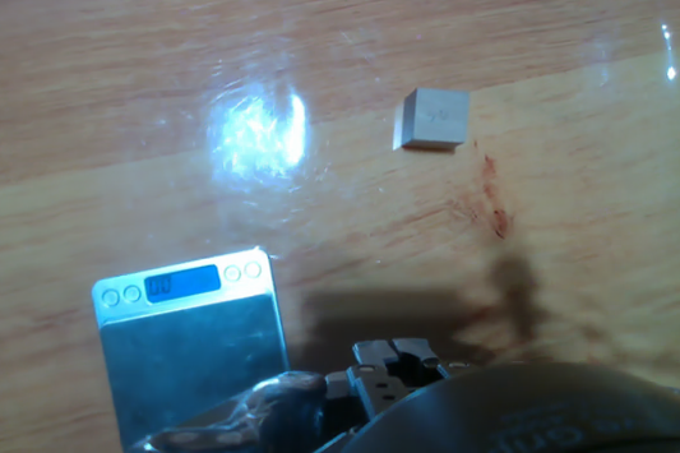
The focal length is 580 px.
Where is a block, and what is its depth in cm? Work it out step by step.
Pixel: (434, 109)
Opposite edges: (431, 89), (431, 147)
Size in pixels = 147 − 89 = 58 px
Real size ≈ 3.2 cm
Depth = focal length × real size / size in pixels = 580 × 3.2 / 58 = 32.0 cm
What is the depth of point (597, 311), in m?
0.36
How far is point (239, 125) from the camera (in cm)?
35.2
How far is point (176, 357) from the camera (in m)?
0.34
